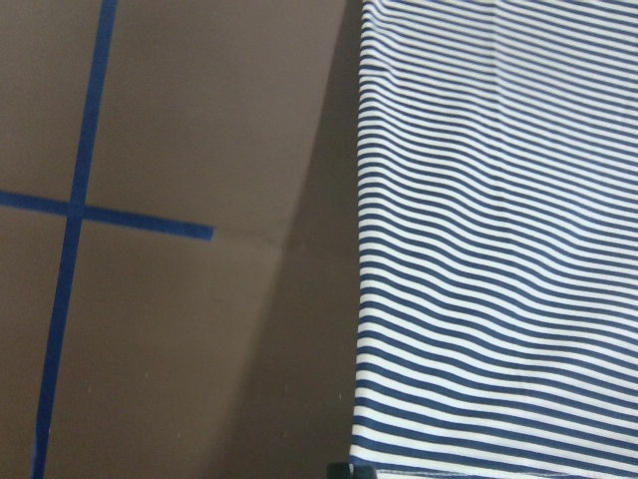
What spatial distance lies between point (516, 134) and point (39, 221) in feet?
1.068

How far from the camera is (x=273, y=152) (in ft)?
1.033

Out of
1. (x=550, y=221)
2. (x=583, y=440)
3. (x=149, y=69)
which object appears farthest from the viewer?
(x=149, y=69)

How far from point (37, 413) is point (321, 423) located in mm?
201

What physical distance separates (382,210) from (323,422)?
164 millimetres

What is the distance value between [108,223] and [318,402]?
7.53 inches

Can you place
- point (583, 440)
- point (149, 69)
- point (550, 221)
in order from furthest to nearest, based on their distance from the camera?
point (149, 69) > point (550, 221) > point (583, 440)

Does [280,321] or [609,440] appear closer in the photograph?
[609,440]

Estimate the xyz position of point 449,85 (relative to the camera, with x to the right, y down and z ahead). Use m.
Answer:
(0.086, -0.105, 0.309)

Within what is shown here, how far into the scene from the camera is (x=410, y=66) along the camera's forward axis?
31.3 cm

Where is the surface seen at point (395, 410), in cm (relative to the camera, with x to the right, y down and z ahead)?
(3.4, 7.6, 21.0)

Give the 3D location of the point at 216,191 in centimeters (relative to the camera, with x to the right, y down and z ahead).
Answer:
(-7.0, -3.5, 31.6)

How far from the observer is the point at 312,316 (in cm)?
32.2

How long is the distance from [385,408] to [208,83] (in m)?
0.233

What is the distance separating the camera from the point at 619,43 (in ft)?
1.072

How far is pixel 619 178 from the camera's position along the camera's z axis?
30.1 cm

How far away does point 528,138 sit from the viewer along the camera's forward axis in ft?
0.996

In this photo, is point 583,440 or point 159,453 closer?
point 583,440

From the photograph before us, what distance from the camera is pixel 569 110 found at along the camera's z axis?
12.48 inches

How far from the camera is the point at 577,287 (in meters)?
0.276

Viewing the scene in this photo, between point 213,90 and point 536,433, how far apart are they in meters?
0.279

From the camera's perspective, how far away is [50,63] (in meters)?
0.310

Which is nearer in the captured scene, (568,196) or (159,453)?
(568,196)
